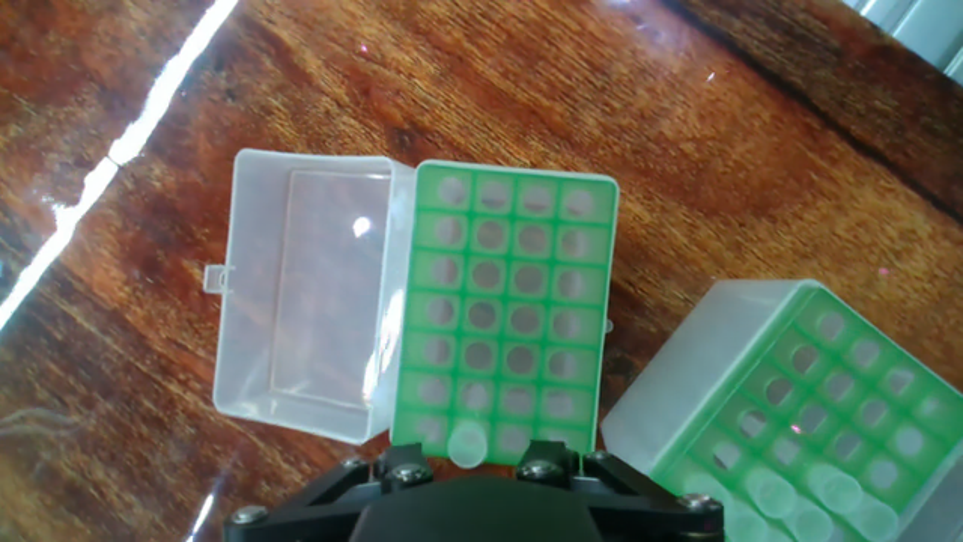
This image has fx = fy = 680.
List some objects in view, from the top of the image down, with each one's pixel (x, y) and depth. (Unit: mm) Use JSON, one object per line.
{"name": "green tube rack box", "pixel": [509, 274], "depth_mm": 282}
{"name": "green tube rack box", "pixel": [774, 401], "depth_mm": 278}
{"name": "clear plastic tube", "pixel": [467, 447], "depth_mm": 268}
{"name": "clear plastic tube", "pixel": [701, 484], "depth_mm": 276}
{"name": "clear plastic tube", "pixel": [838, 491], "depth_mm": 264}
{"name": "clear plastic tube", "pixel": [772, 494], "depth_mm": 265}

